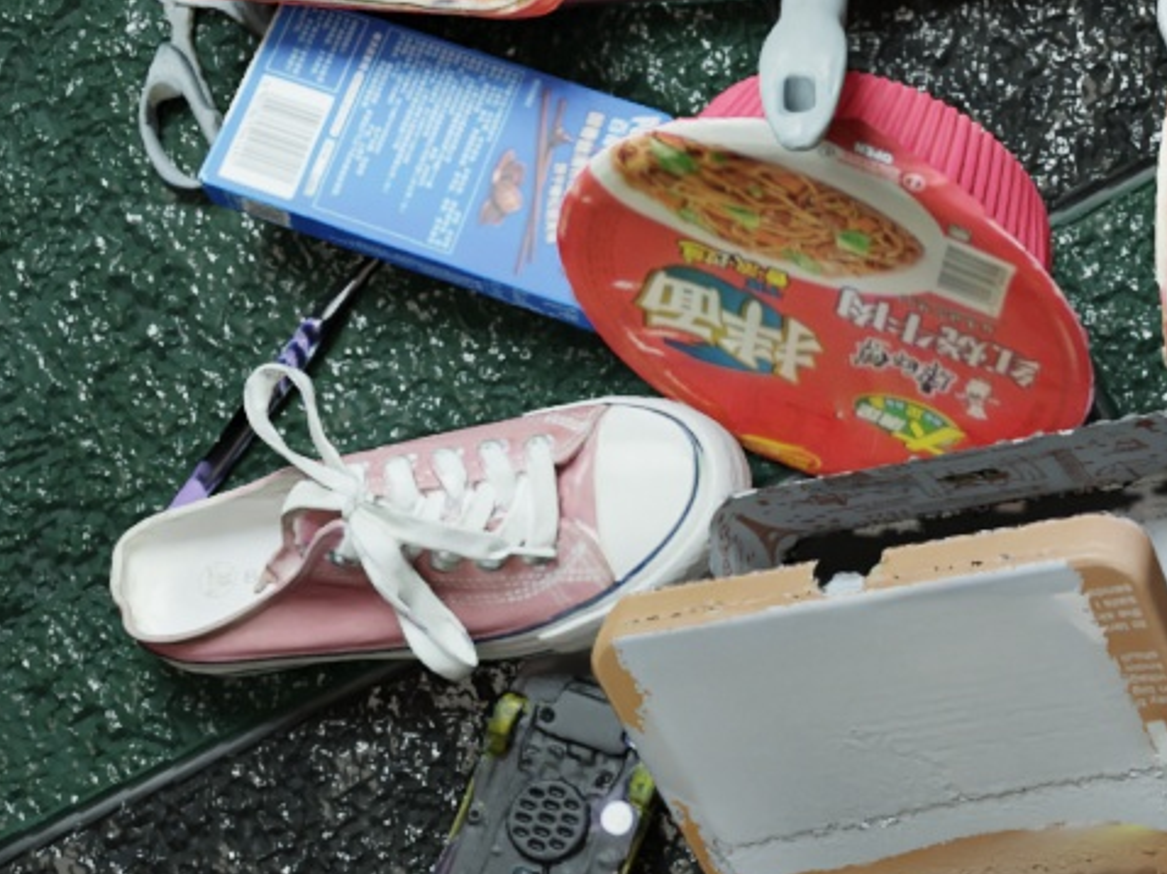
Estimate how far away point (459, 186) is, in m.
0.83
